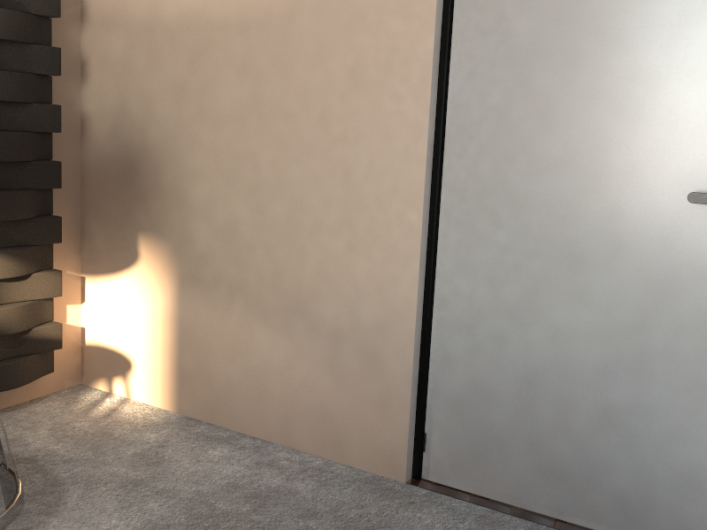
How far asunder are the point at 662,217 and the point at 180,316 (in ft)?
5.60

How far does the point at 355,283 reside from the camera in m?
2.44

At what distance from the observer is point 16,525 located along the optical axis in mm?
2113

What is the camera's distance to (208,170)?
8.88ft

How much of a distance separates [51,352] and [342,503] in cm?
135

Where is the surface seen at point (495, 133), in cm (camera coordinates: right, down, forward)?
(41, -38, 219)

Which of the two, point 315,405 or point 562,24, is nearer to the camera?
point 562,24

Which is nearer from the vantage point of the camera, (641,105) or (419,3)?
(641,105)

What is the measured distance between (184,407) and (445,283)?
1160 mm

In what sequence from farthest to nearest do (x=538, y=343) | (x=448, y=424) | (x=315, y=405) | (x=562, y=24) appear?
(x=315, y=405) > (x=448, y=424) > (x=538, y=343) > (x=562, y=24)

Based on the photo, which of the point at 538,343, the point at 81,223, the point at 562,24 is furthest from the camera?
the point at 81,223

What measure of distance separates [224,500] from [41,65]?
5.26 ft

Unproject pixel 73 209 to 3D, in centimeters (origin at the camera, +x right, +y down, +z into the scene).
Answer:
(-107, -21, 305)

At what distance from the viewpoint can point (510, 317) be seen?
223cm

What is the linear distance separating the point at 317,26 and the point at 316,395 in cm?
118

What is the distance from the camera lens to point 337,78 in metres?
2.38

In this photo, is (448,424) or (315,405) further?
(315,405)

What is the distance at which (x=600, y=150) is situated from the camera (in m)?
2.04

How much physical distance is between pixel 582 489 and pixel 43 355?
77.6 inches

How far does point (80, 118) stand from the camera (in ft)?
9.87

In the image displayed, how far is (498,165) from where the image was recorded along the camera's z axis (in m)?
2.20

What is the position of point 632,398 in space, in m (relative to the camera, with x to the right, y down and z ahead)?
(0.75, 0.36, 2.07)

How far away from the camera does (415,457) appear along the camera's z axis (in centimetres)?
245
